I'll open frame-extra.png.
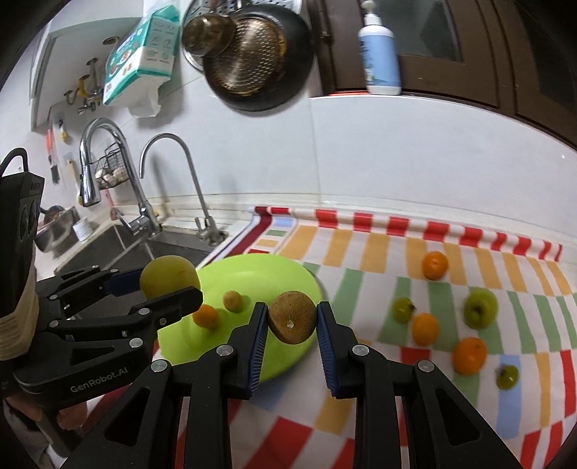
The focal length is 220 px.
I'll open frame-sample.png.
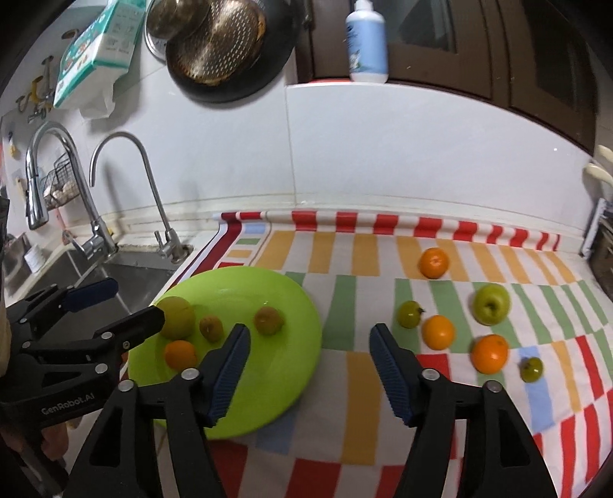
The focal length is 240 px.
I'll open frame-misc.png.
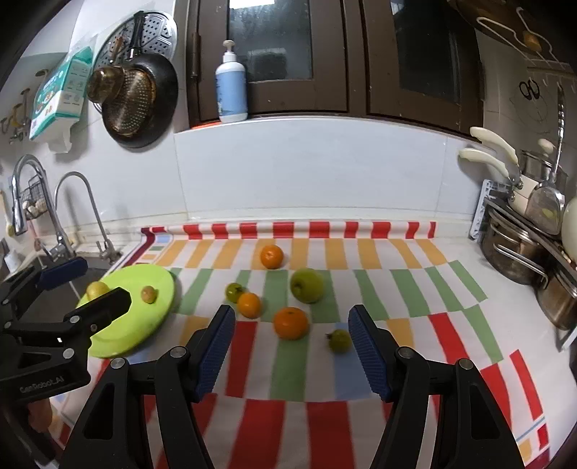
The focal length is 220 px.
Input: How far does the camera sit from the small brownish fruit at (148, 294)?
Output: 29.2 centimeters.
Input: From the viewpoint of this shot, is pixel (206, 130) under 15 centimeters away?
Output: Nope.
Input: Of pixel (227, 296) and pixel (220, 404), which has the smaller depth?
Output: Pixel (220, 404).
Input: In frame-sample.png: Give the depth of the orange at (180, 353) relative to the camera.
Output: 19.0 centimeters.
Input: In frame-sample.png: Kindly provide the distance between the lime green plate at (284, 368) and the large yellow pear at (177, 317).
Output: 12.3 centimeters.
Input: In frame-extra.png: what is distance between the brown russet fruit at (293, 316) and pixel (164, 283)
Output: 9.6 centimeters.
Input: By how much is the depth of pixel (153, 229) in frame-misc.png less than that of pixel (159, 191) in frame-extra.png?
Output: 15.3 centimeters.
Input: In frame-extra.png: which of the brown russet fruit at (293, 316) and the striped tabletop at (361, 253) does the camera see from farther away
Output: The striped tabletop.
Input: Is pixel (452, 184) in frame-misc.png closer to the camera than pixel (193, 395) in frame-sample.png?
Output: Nope.
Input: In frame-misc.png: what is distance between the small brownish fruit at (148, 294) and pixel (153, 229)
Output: 24.4 centimeters.
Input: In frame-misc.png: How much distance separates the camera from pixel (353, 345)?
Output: 24.5 centimeters.
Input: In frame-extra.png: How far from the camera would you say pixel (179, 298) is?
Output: 13.1 centimeters.
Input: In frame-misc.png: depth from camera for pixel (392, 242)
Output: 44.7 centimeters.
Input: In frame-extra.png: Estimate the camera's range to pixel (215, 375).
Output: 6.0 centimeters.
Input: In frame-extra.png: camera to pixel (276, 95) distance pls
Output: 31.4 centimeters.
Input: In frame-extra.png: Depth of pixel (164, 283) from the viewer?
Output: 13.6 centimeters.
